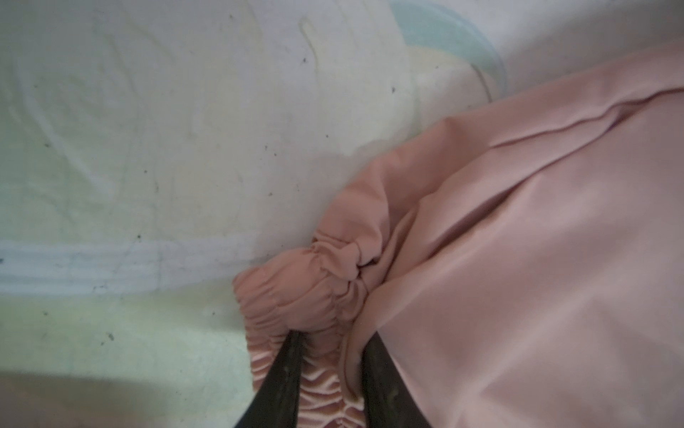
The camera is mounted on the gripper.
Looking through the camera, the spot at pixel (195, 274) is about 9.5 cm away.
Measured point to point, the spot at pixel (71, 88) and the spot at pixel (195, 274) are 7.3 cm apart.
The direct distance between the spot at pixel (57, 23) and the spot at pixel (336, 92) works out to 9.4 cm.
The depth of the spot at pixel (375, 346) is 8.1 cm.
The distance from the camera to the spot at pixel (223, 270) is 9.6 cm.
The spot at pixel (57, 23) has a depth from the camera of 7.9 cm.
